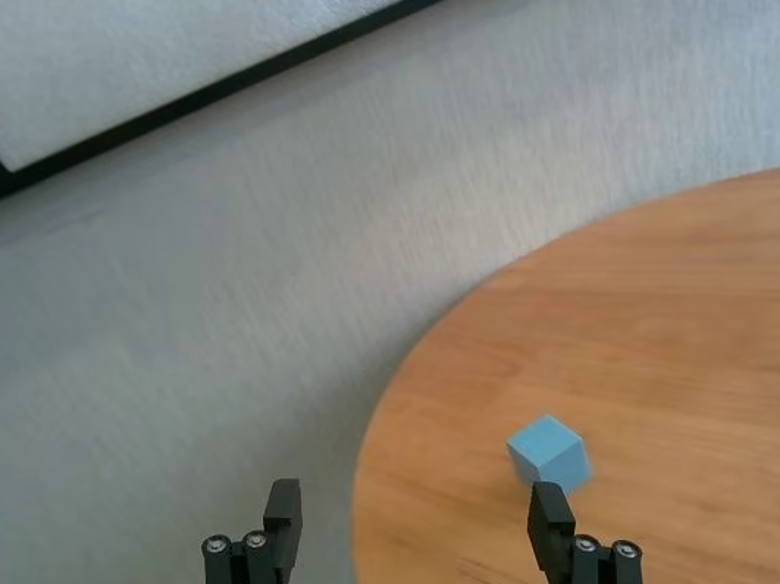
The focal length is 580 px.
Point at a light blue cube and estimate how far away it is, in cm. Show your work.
Location: (548, 452)
Edges: (530, 426), (571, 490)
Apparent span = √((571 - 530)² + (490 - 426)²) = 76 px
Real span ≈ 4.1 cm
Depth = focal length × real span / apparent span = 580 × 4.1 / 76 = 31.3 cm
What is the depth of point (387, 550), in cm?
32.9
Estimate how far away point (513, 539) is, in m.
0.30
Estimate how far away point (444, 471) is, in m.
0.37
